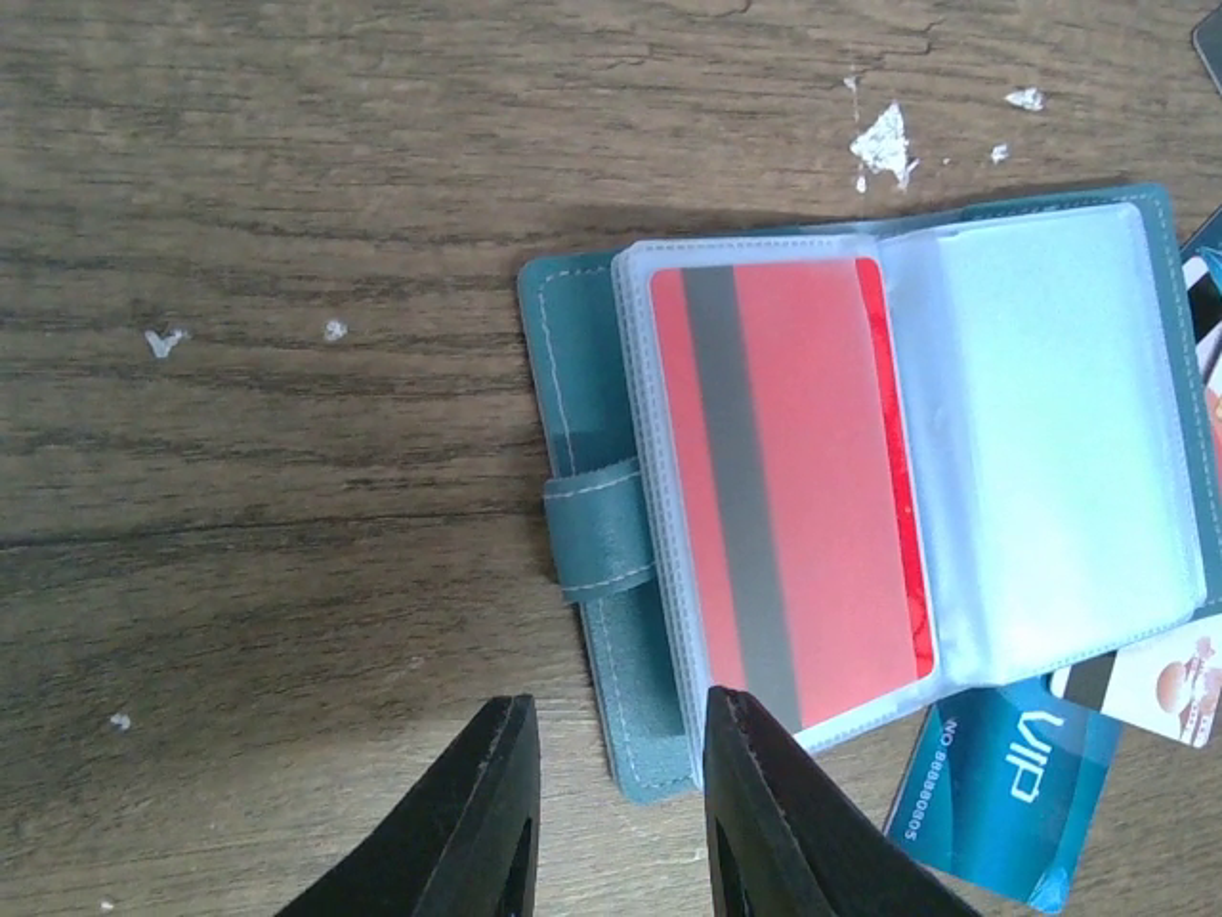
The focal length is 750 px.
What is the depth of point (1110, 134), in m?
0.18
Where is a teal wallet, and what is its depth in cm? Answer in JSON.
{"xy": [596, 511], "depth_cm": 12.8}
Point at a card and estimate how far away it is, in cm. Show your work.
Pixel: (778, 363)
Edge pixels: (763, 265), (828, 717)
Size in pixels = √((828 - 763)² + (717 - 265)²) = 457 px
Physical size ≈ 8.4 cm
Distance = focal length · physical size / size in pixels = 750 · 8.4 / 457 = 13.8 cm
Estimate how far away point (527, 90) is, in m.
0.14
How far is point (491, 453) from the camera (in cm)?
13.9
